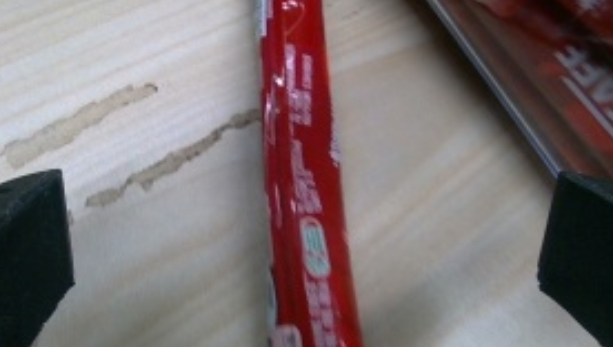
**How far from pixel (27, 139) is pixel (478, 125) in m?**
About 0.127 m

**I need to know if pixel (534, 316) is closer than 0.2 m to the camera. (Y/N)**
Y

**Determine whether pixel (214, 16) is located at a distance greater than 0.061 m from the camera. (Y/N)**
Y

